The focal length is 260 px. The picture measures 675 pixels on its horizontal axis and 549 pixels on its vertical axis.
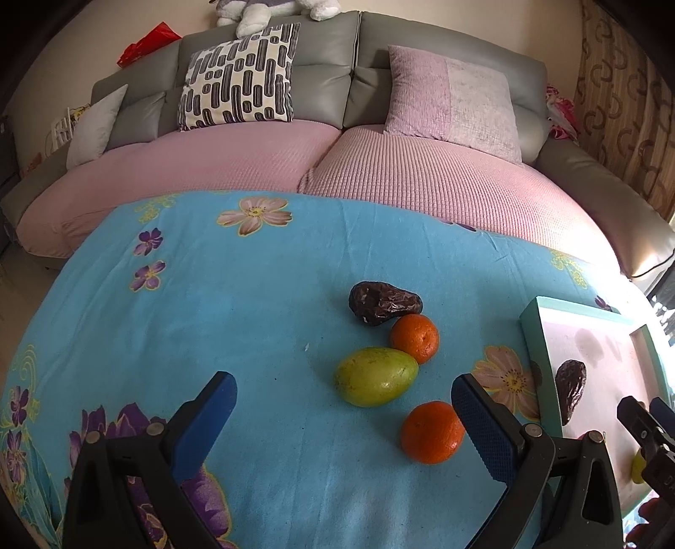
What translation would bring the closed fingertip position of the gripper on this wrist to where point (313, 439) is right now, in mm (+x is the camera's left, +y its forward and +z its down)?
(17, 11, 52)

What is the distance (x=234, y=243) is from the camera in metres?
0.246

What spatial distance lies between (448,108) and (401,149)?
0.773 feet

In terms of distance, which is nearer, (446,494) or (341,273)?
(446,494)

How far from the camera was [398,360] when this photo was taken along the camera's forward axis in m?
0.153

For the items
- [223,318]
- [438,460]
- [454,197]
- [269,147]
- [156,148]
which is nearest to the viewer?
[438,460]

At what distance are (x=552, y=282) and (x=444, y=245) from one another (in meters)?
0.160

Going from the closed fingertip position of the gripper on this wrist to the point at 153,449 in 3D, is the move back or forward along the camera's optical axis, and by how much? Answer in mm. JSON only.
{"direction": "back", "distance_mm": 80}

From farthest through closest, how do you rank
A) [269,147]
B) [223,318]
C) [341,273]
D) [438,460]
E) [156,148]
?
[156,148] → [269,147] → [341,273] → [223,318] → [438,460]

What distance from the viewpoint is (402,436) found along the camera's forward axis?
135mm

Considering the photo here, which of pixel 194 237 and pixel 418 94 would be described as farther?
pixel 418 94

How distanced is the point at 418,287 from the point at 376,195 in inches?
7.60

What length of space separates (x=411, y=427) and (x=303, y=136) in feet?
2.141

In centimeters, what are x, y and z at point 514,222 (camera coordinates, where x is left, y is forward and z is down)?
(-28.3, 34.3, -12.4)

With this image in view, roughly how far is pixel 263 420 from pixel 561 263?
414mm

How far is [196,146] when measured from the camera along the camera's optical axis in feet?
1.528

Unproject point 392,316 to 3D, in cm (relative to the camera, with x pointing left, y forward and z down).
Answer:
(-3.7, 18.7, 1.4)

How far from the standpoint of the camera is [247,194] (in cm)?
31.1

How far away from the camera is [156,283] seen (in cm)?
20.6

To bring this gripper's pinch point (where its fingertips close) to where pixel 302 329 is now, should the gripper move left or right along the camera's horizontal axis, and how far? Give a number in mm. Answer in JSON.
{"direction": "left", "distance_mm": 30}

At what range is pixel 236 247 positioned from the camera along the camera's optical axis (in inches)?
9.60

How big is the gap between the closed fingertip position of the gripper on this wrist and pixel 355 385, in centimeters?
2.2

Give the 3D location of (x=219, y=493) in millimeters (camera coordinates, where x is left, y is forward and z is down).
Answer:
(74, 109, 117)

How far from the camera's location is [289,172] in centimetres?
41.9

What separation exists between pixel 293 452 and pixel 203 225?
25.5 cm

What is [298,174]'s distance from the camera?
17.05 inches
